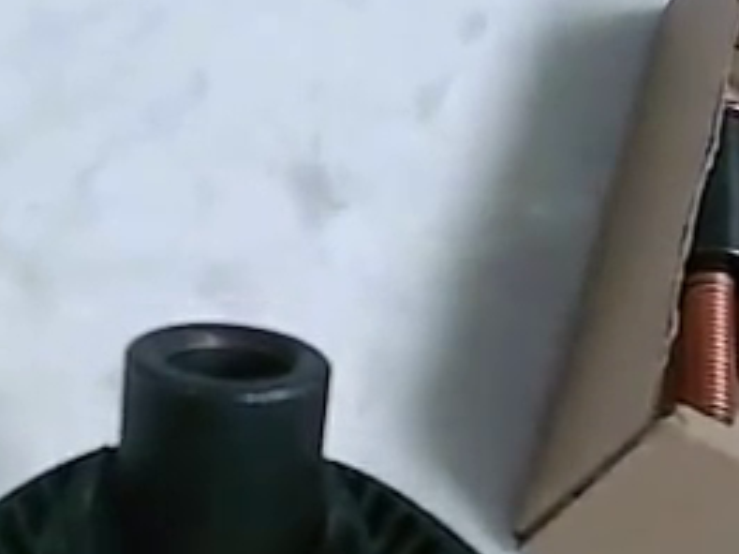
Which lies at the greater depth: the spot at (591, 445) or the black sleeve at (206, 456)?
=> The spot at (591, 445).
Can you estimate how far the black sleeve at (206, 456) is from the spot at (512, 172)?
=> 0.16 meters.
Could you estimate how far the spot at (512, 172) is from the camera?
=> 0.26 meters.
